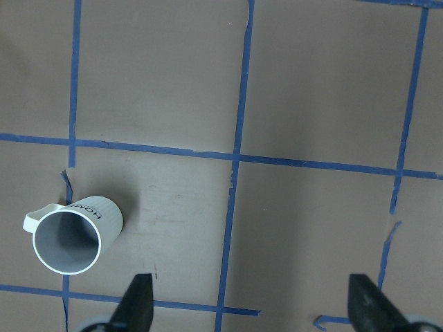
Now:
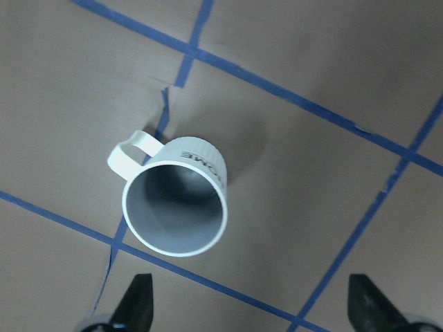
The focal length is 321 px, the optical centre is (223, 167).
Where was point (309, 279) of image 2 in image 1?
[214, 271]
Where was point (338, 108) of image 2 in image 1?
[176, 144]
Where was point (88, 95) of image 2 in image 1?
[16, 192]
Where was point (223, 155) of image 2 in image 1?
[114, 202]
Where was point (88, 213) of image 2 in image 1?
[39, 276]
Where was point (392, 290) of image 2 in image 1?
[278, 258]
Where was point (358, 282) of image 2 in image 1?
on the gripper
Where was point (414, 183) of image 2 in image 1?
[249, 175]
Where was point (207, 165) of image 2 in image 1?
[84, 208]
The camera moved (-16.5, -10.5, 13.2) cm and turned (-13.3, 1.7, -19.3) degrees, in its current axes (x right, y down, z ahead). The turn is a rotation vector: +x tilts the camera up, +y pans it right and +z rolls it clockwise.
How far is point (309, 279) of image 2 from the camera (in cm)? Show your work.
Same point in image 1: (214, 271)
Lens distortion: small
Without the rotation = (214, 271) rotated by (13.3, -1.7, 19.3) degrees = (185, 185)
Parallax in x = 185 - 309 = -124 px
Pixels from centre = 185 - 223 = -38 px
Depth = (focal length * move right - pixels from centre * move ahead) / parallax = (321 * (-16.5) - (-38) * 13.2) / (-124) = (-5296.5 - (-501.6)) / (-124) = -4794.9 / (-124) = 38.7 cm
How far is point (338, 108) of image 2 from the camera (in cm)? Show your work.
Same point in image 1: (176, 144)
Lens distortion: small
Without the rotation = (176, 144) rotated by (13.3, -1.7, 19.3) degrees = (188, 51)
Parallax in x = 188 - 338 = -150 px
Pixels from centre = 188 - 223 = -35 px
Depth = (focal length * move right - pixels from centre * move ahead) / parallax = (321 * (-16.5) - (-35) * 13.2) / (-150) = (-5296.5 - (-462)) / (-150) = -4834.5 / (-150) = 32.2 cm
